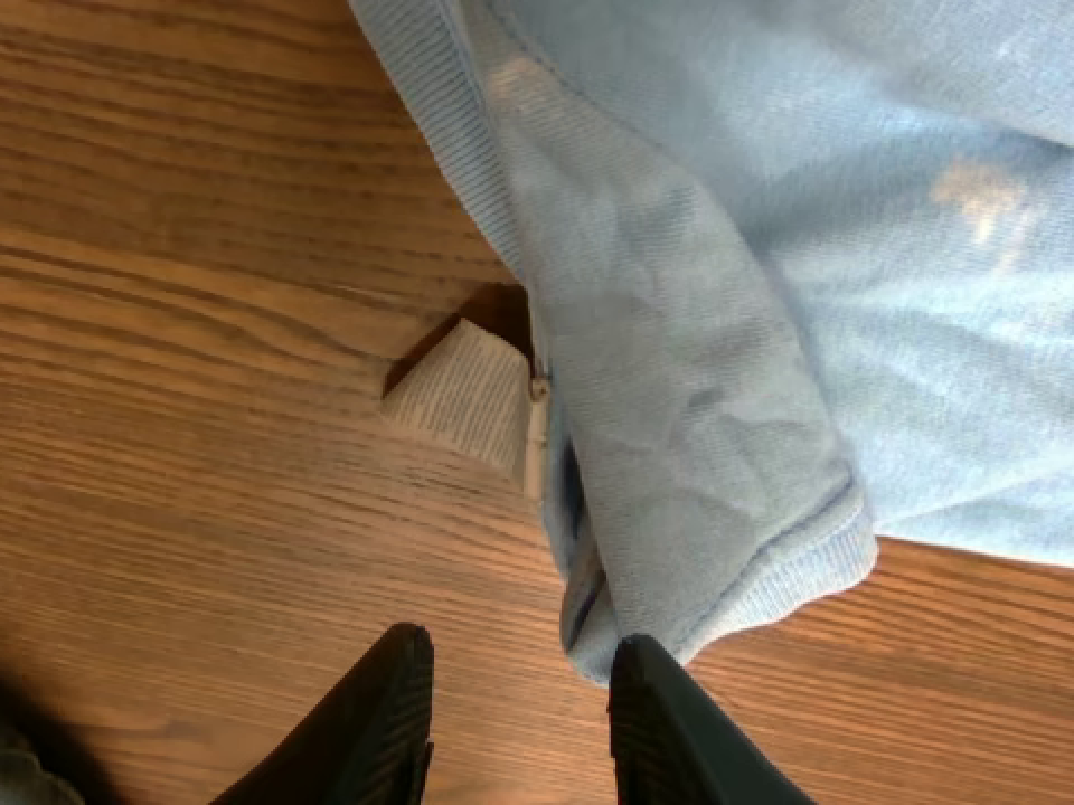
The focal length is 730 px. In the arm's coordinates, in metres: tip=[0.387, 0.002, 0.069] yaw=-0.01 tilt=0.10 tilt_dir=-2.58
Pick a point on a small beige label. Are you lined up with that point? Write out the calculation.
Small beige label: at (462, 399)
Going straight down, the gripper lands at: (547, 410)
Offset right in the image ≈ -0.019 m
Offset up in the image ≈ 0.000 m
Image right, in the arm's axes = (cos(yaw), sin(yaw)) = (cos(-0.01), sin(-0.01)) = (1.000, -0.010)
Image up, in the arm's axes = (-sin(yaw), cos(yaw)) = (0.010, 1.000)
Move = offset right × image right + offset up × image up = -0.019 × (1.000, -0.010) + 0.000 × (0.010, 1.000) = (-0.019, 0.000) m
New position = tip + move = (0.387, 0.002) + (-0.019, 0.000) = (0.368, 0.002) m
Length of the move = √((-0.019)² + 0.000²) = 0.019 m
Lined up (within 0.02 m)? 0.019 < 0.02, so yes
